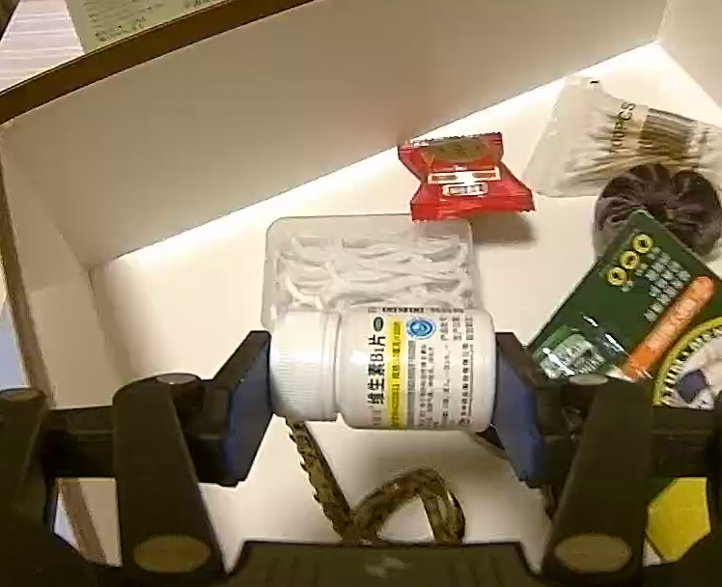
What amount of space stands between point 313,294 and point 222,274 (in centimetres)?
5.5

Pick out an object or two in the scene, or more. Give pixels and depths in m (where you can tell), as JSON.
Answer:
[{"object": "red sachet", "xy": [465, 178], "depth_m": 0.294}, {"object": "cotton-swab bag", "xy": [627, 139], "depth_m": 0.307}, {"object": "green packet", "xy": [661, 303], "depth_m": 0.250}, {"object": "clear floss-pick case", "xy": [374, 260]}, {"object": "white pill bottle", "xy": [383, 368], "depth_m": 0.143}, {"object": "brown box", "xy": [359, 62], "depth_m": 0.286}]

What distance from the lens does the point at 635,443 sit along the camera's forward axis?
84 millimetres

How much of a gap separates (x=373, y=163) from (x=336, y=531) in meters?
0.17

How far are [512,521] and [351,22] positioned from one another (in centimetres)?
20.3

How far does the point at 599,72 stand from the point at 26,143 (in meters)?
0.29

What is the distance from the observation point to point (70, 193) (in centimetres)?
27.1

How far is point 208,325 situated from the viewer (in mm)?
305

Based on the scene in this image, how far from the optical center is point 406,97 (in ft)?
1.04

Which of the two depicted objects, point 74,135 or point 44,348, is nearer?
point 44,348

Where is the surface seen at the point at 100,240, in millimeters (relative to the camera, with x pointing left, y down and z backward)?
(115, -21, -304)

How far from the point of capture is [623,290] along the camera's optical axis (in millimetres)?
258

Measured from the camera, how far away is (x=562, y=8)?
31.3cm

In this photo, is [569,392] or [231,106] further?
[231,106]

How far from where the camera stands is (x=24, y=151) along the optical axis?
24.1 cm

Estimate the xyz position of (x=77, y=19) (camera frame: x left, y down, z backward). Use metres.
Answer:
(0.163, -0.149, -0.363)

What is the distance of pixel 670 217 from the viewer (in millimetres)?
283

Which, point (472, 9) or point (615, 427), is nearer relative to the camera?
point (615, 427)
